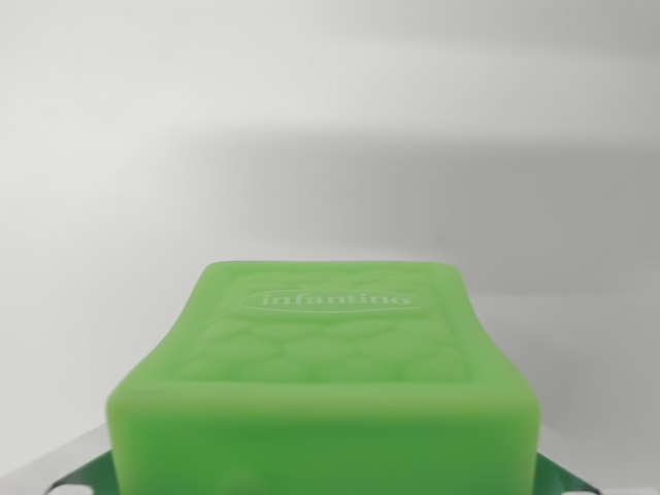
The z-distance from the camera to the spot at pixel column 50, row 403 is 238 millimeters.
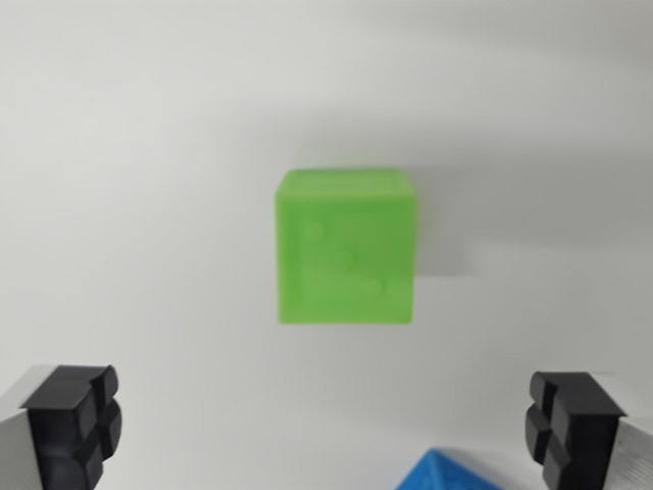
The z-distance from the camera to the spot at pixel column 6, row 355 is 272 millimeters.
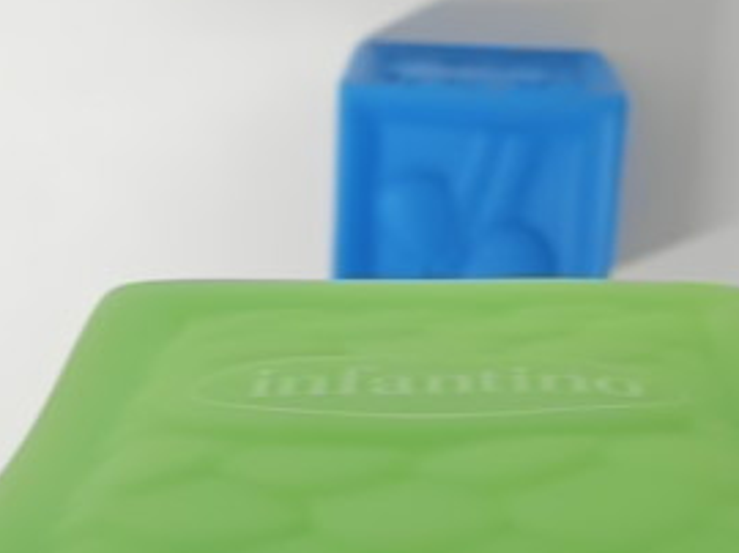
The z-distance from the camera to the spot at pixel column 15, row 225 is 317 millimeters.
